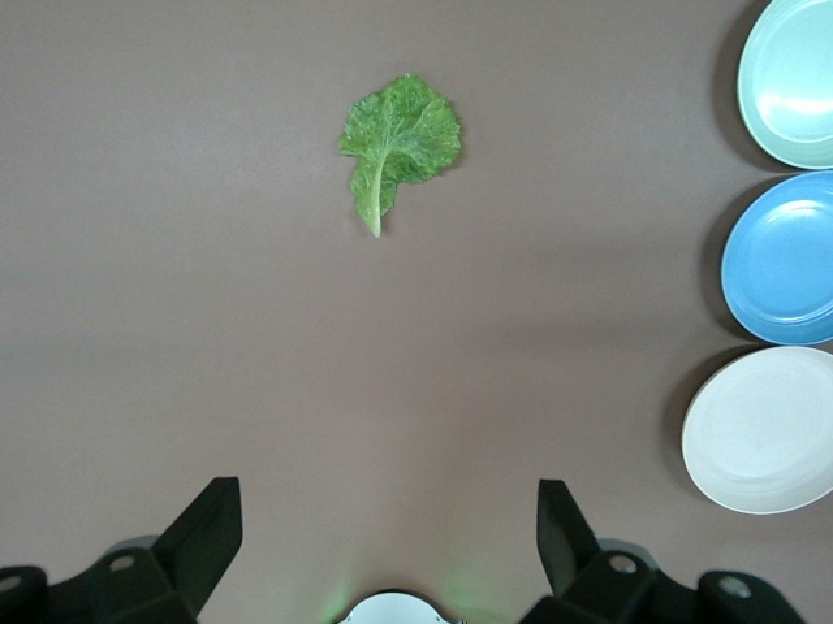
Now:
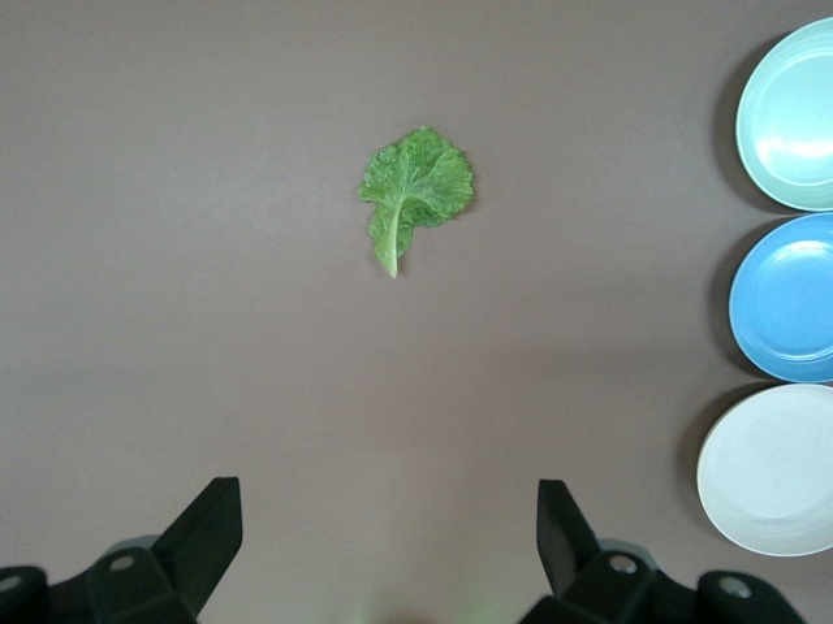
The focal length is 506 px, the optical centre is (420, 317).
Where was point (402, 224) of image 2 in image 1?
[386, 180]
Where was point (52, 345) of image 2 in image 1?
[10, 309]
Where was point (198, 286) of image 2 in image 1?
[167, 246]
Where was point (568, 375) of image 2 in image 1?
[556, 338]
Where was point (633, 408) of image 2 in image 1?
[621, 372]
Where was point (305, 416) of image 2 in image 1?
[285, 383]
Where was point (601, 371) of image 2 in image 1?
[590, 334]
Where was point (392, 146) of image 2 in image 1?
[374, 95]
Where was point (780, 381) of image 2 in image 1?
[767, 344]
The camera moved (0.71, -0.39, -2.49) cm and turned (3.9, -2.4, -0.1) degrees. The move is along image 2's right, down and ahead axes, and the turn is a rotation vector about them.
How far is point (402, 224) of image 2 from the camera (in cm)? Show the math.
In image 1: (386, 180)
Lens distortion: small
Corrected for the turn = (386, 180) rotated by (-3.9, 2.4, 0.1) degrees = (408, 217)
Disparity in y = 217 - 224 = -7 px, too small to triangulate
Depth by eye ≈ 60.1 cm
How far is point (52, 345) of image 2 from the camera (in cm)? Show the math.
In image 1: (10, 309)
Lens distortion: small
Corrected for the turn = (10, 309) rotated by (-3.9, 2.4, 0.1) degrees = (44, 343)
Disparity in x = 44 - 52 = -8 px, too small to triangulate
Depth by eye ≈ 66.0 cm
